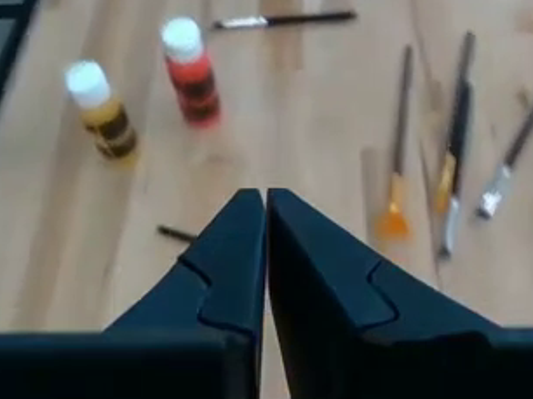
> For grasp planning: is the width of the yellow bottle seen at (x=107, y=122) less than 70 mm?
yes
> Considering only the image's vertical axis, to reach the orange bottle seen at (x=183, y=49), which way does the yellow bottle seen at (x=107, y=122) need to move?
up
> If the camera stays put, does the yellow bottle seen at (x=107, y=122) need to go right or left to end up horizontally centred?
right
